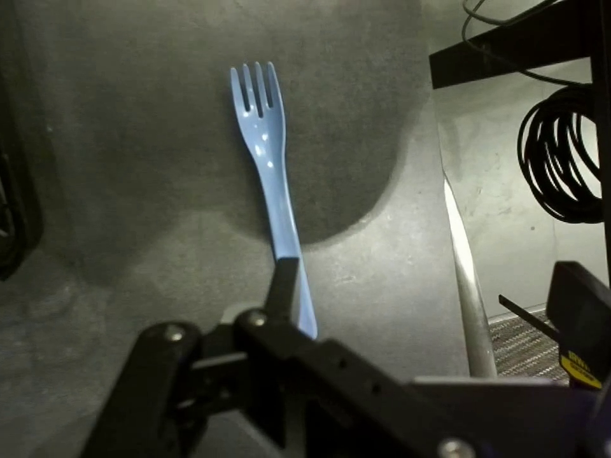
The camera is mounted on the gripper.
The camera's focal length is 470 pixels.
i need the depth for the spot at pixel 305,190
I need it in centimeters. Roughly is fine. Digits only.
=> 29
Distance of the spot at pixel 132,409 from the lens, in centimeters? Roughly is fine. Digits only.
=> 9
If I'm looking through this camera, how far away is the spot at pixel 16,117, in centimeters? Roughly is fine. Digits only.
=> 27
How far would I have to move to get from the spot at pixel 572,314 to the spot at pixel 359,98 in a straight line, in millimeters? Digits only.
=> 182
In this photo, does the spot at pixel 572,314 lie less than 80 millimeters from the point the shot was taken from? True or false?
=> false
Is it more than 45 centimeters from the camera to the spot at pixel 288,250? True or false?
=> false
